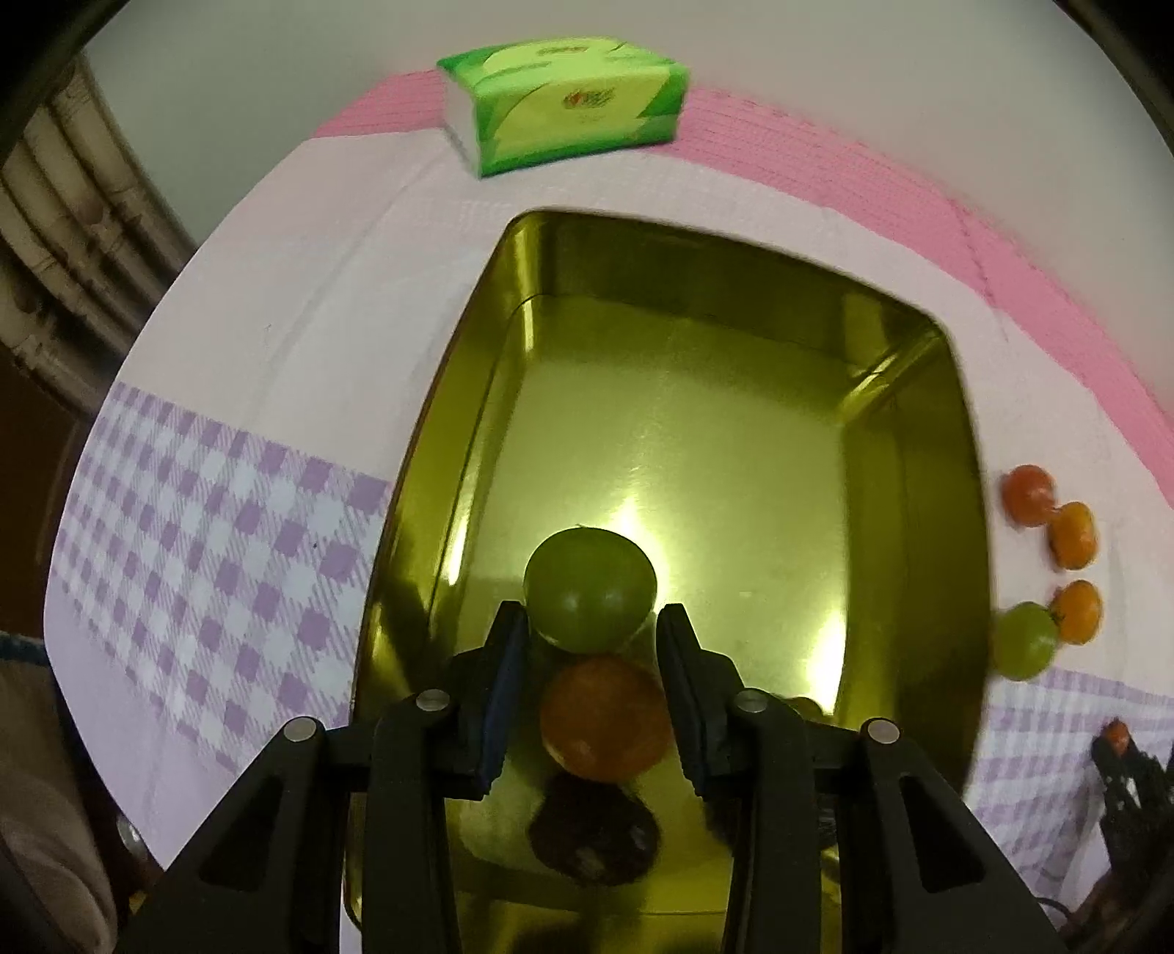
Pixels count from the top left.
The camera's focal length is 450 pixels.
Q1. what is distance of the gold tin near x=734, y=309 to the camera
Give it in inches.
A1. 6.5 in

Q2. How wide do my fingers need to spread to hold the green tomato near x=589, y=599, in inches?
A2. 1.3 in

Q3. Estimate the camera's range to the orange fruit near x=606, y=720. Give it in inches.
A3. 4.0 in

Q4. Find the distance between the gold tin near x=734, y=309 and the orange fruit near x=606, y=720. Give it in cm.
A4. 15.5 cm

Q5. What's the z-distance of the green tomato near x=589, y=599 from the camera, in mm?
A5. 103 mm

